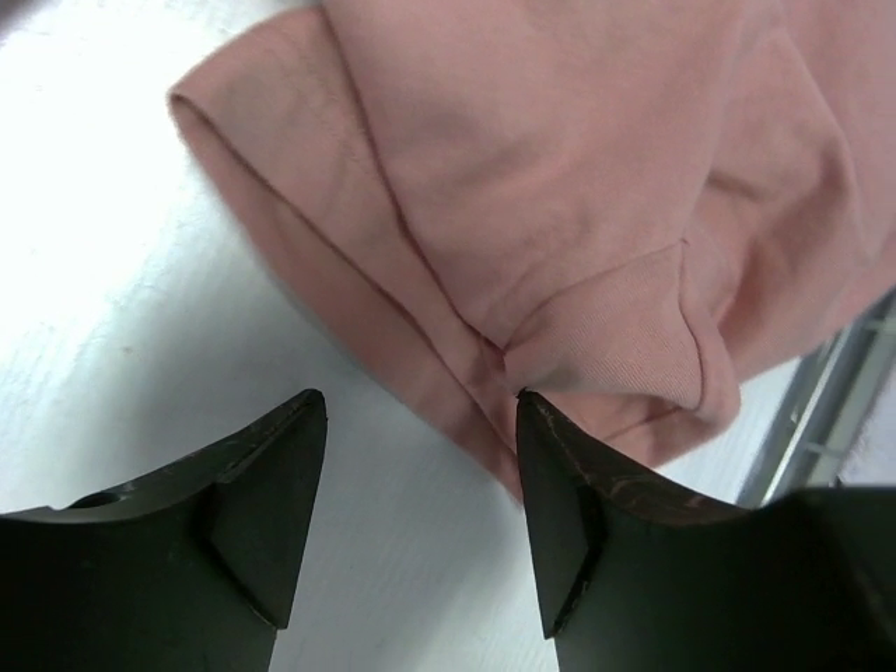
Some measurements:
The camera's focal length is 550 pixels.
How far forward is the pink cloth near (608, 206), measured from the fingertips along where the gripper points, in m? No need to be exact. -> 0.03
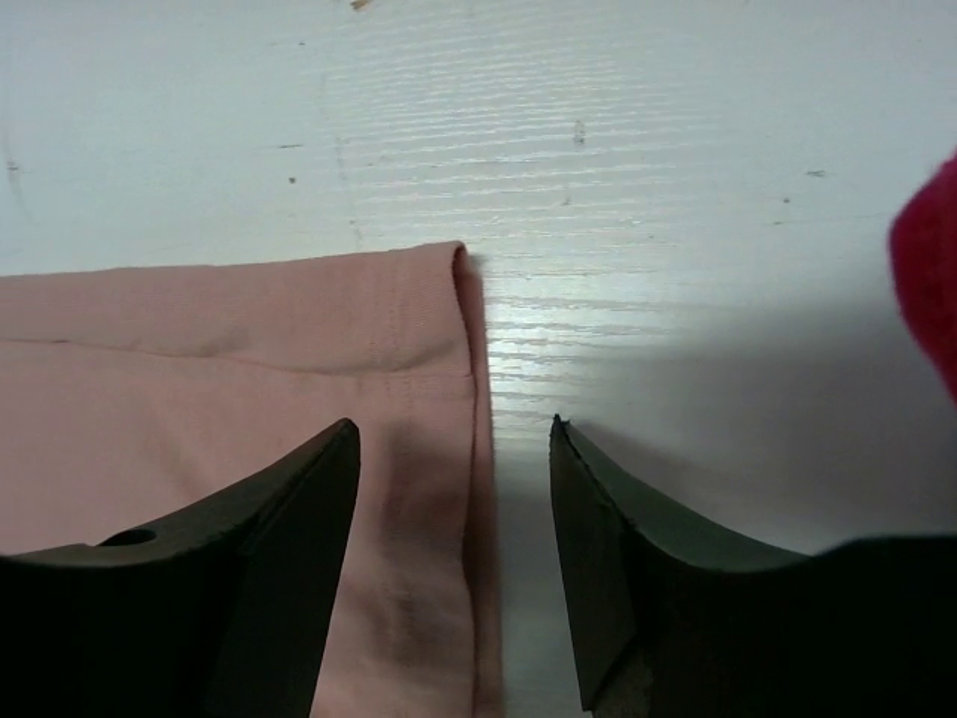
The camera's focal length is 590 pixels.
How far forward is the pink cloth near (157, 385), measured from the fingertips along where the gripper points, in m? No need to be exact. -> 0.03
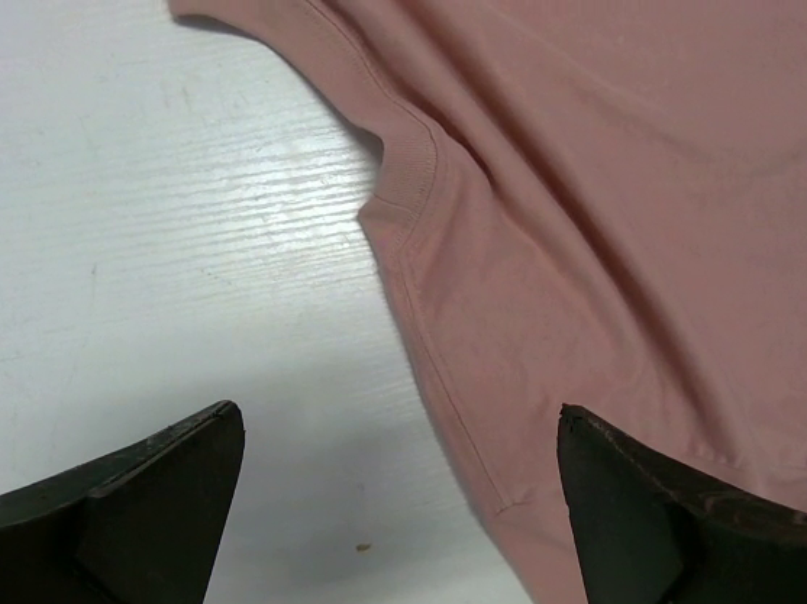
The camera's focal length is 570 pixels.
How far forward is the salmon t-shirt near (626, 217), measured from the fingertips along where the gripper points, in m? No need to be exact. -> 0.14
